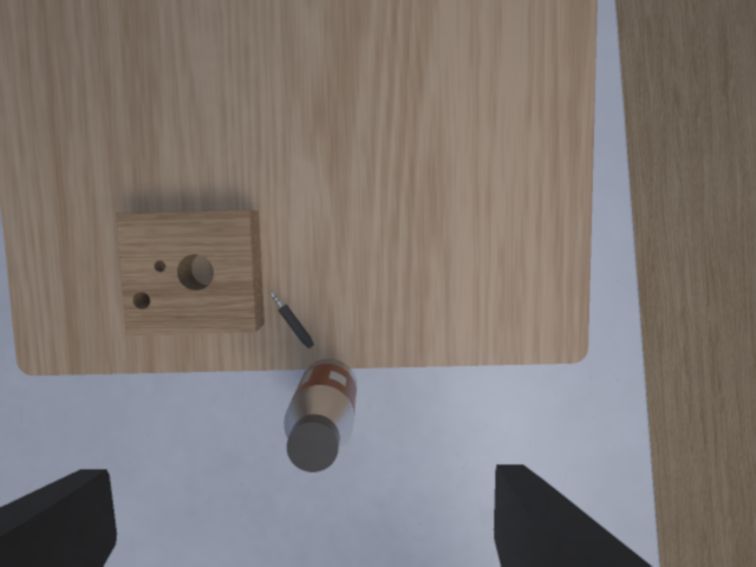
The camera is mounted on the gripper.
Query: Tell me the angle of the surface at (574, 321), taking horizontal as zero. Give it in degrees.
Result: 0°
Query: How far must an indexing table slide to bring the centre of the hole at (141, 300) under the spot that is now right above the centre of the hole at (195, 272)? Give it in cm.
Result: 4.4 cm
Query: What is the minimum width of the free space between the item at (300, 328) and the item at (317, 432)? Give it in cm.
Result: 1.2 cm
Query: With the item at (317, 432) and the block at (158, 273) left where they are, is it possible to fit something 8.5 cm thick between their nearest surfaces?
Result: no
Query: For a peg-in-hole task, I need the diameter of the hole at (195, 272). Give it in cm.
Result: 2.6 cm
